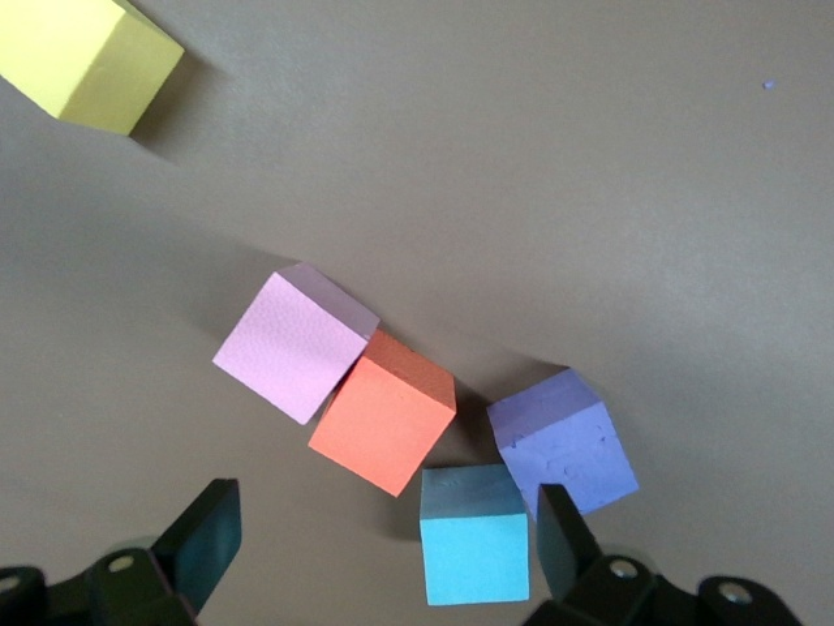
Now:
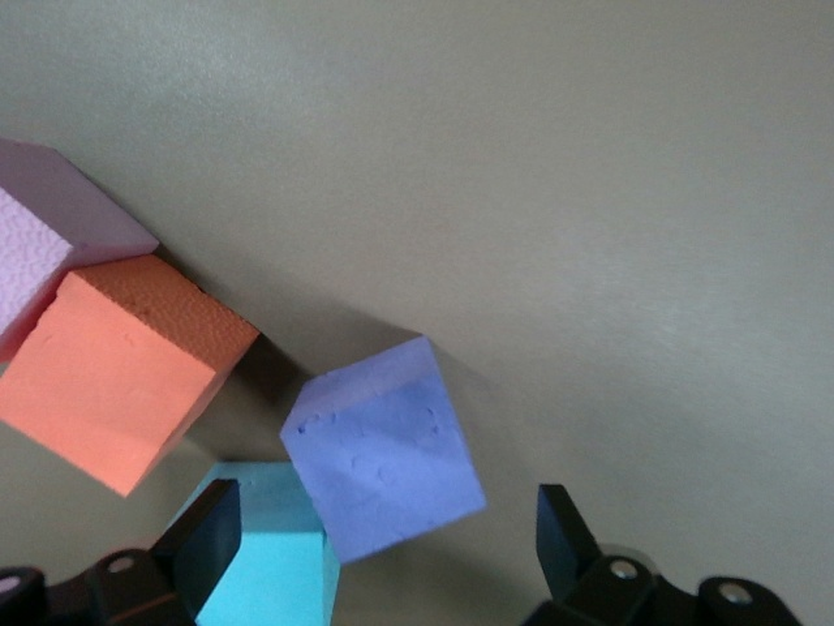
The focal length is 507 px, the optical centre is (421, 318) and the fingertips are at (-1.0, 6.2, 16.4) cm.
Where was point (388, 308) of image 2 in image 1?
[543, 350]
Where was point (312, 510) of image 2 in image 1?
[517, 498]
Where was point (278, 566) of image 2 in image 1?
[497, 538]
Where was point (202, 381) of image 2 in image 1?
[447, 419]
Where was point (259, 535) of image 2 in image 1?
[481, 518]
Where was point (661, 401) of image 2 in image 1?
[754, 401]
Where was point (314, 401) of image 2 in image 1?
[509, 423]
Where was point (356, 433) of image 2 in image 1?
[550, 445]
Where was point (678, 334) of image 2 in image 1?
[765, 351]
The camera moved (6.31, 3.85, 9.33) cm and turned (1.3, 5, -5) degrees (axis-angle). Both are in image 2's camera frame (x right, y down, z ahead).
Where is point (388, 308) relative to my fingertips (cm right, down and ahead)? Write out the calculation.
Same point in image 1: (543, 350)
Lens distortion: small
Corrected for the turn = (543, 350) rotated by (-1.3, -5, 5) degrees = (494, 369)
Parallax in x = 494 - 388 = 106 px
Pixels from centre = 494 - 421 = 73 px
Depth = (focal length × move right - pixels from centre × move ahead) / parallax = (507 × 6.31 - 73 × 9.33) / 106 = (3199.17 - 681.09) / 106 = 2518.08 / 106 = 23.8 cm
Right of the camera = (x - centre x) × depth / focal length = (388 - 421) × 23.8 / 507 = -1.5 cm
Down from the camera = (y - centre y) × depth / focal length = (308 - 318) × 23.8 / 507 = -0.5 cm
Offset = (right, down, depth) - fingertips = (-1.5, -0.5, 23.8) - (-1.0, 6.2, 16.4) = (-0.5, -6.7, 7.4) cm
Would closing now pinch that exact spot? no
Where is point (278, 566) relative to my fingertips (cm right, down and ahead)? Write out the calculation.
Same point in image 1: (497, 538)
Lens distortion: small
Corrected for the turn = (497, 538) rotated by (-1.3, -5, 5) degrees = (433, 554)
Parallax in x = 433 - 278 = 155 px
Pixels from centre = 433 - 421 = 12 px
Depth = (focal length × move right - pixels from centre × move ahead) / parallax = (507 × 6.31 - 12 × 9.33) / 155 = (3199.17 - 111.96) / 155 = 3087.21 / 155 = 19.9 cm
Right of the camera = (x - centre x) × depth / focal length = (278 - 421) × 19.9 / 507 = -5.6 cm
Down from the camera = (y - centre y) × depth / focal length = (566 - 318) × 19.9 / 507 = 9.7 cm
Offset = (right, down, depth) - fingertips = (-5.6, 9.7, 19.9) - (-1.0, 6.2, 16.4) = (-4.6, 3.5, 3.5) cm
Would closing now pinch that exact spot? no
